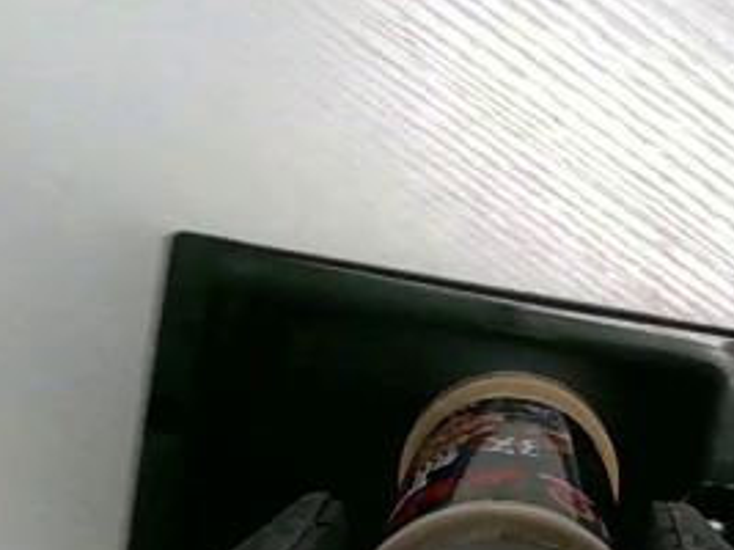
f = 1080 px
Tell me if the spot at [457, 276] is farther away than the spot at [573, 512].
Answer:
Yes
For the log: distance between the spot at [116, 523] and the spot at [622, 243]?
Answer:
Approx. 15.4 cm
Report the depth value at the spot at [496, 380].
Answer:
Approx. 21.0 cm
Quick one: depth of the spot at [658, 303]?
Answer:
Approx. 28.4 cm
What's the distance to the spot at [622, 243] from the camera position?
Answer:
Approx. 28.4 cm
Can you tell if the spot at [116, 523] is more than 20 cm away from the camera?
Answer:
Yes
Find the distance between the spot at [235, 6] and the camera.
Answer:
Approx. 28.9 cm
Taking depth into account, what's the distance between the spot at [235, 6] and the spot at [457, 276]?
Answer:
Approx. 8.7 cm
